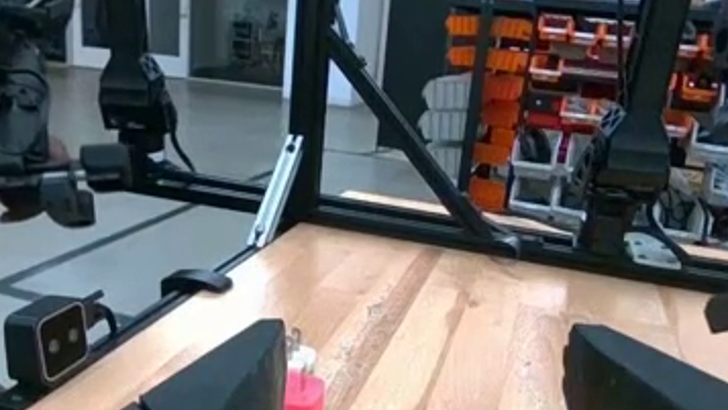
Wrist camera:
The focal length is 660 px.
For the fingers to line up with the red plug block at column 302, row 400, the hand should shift 1.7 inches to the left.
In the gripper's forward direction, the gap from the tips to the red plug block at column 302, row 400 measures 9.0 inches.
